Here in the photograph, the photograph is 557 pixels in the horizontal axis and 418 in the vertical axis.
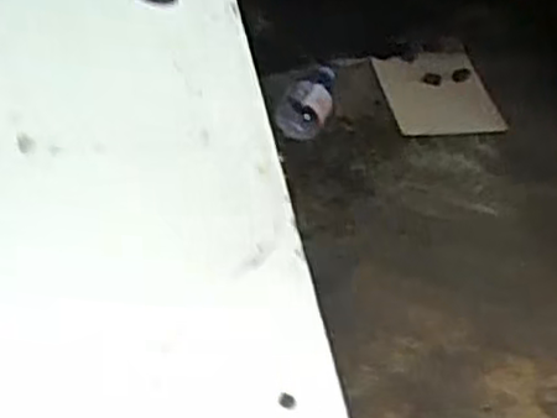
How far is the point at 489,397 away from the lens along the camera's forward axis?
1.235m

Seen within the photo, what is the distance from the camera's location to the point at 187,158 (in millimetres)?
533

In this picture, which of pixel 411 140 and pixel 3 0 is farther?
pixel 411 140

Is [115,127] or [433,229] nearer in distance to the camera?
[115,127]

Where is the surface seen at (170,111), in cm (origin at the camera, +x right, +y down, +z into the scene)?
(-7.0, -6.3, 55.5)

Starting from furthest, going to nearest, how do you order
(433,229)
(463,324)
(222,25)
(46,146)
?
(433,229) → (463,324) → (222,25) → (46,146)

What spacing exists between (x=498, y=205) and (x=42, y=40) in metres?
1.090

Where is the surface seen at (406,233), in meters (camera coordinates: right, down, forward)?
(0.212, 0.040, 1.445)

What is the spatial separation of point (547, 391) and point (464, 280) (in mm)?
217

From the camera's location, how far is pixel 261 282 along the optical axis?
46.2 centimetres

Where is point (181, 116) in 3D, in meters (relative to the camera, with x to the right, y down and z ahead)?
(-0.063, -0.060, 0.556)

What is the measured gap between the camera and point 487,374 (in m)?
1.265

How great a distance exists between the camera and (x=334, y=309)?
4.269ft

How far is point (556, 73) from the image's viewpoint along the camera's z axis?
150.5 centimetres

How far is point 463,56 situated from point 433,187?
0.322m

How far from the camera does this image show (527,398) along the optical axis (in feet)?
4.061

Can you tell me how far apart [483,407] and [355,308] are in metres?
0.229

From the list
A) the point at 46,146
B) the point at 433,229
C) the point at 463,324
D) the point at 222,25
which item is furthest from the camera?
the point at 433,229

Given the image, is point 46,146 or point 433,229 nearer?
point 46,146

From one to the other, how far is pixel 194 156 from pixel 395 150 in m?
1.100

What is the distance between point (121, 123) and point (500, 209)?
1095 mm

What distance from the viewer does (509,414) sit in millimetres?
1217

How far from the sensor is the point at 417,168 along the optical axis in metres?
1.574
